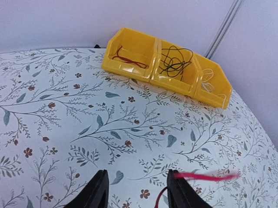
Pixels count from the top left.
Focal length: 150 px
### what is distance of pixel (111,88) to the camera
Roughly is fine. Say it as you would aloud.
thirty-four centimetres

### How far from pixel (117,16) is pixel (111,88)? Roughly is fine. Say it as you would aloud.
twenty-six centimetres

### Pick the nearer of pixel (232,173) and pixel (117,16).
pixel (232,173)

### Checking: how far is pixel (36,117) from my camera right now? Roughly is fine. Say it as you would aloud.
twenty-three centimetres

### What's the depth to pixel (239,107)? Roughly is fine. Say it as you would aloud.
forty-seven centimetres

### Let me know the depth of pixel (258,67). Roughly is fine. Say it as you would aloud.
forty-eight centimetres

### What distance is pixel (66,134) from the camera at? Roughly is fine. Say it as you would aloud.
twenty-three centimetres

